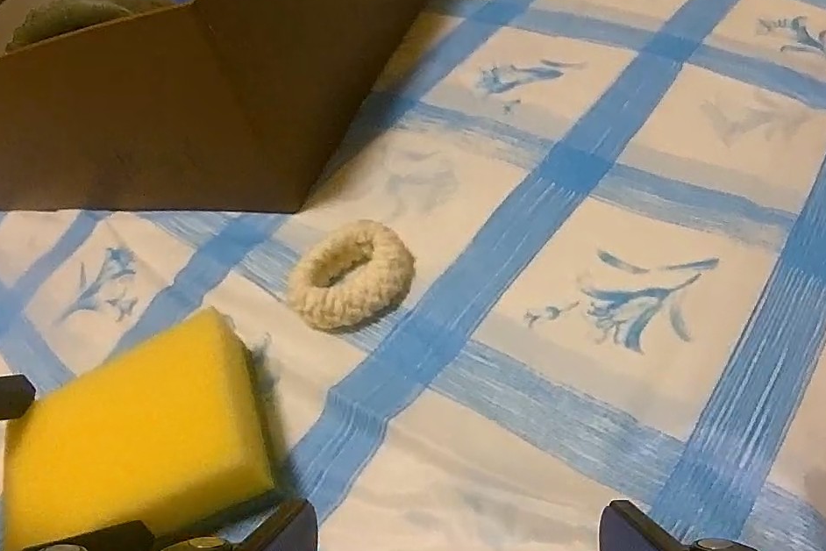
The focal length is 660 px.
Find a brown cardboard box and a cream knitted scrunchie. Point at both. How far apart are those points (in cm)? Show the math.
Brown cardboard box: at (219, 102), depth ≈ 24.5 cm
Cream knitted scrunchie: at (326, 296), depth ≈ 24.5 cm
Difference across the image ≈ 9.6 cm
Depth difference = 24.5 - 24.5 = 0.0 cm
Total distance = sqrt(difference across the image^2 + depth difference^2) = sqrt(9.6^2 + 0.0^2) = 9.6 cm
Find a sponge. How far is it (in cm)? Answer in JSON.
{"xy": [155, 439], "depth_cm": 20.3}
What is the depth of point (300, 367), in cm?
24.8
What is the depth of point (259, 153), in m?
0.267
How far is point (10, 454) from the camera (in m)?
0.213
